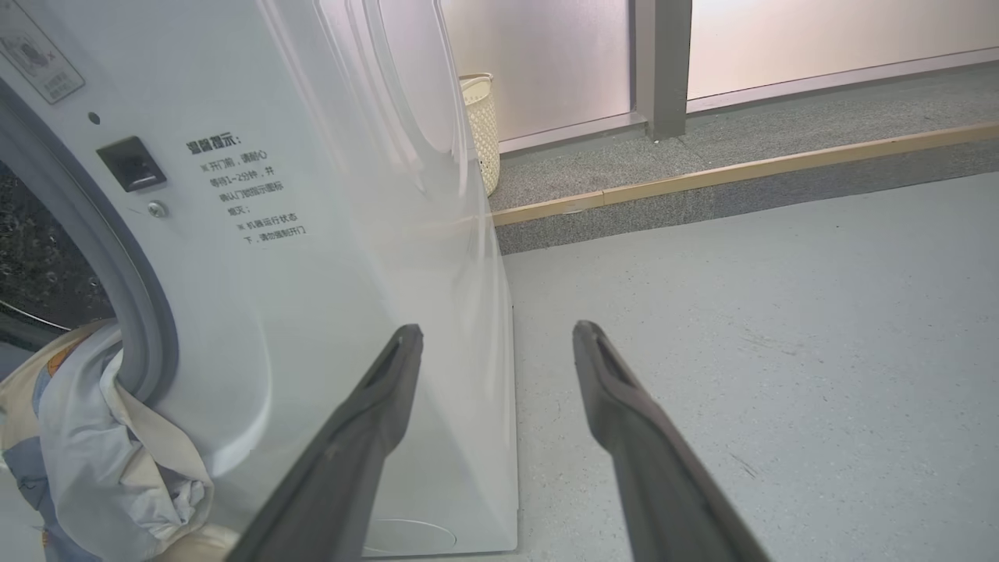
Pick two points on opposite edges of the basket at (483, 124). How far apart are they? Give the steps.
True size ≈ 25.2 cm
Edges: (475, 74), (495, 187)
Apparent size = √((495 − 475)² + (187 − 74)²) = 115 px
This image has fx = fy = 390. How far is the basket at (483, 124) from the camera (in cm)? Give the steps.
Distance from the camera = focal length × true size / apparent size = 390 × 25.2 / 115 = 85.5 cm
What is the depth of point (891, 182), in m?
0.80
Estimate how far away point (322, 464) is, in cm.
6.5
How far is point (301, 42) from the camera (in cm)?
14.5
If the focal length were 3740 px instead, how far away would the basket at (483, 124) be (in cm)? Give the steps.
Distance from the camera = focal length × true size / apparent size = 3740 × 25.2 / 115 = 819.5 cm
